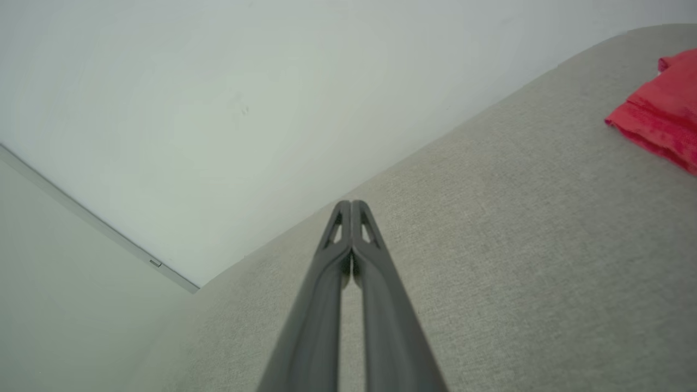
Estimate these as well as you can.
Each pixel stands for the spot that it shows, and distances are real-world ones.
Next, the distance between pixel 579,283 and pixel 332,17. No need to be exact.
Answer: 22 in.
Depth of pixel 381,16 from the viewer? No need to be exact.
Answer: 20 in.
How far is pixel 157,55 away from pixel 568,240? No need to be exact.
Answer: 31 in.
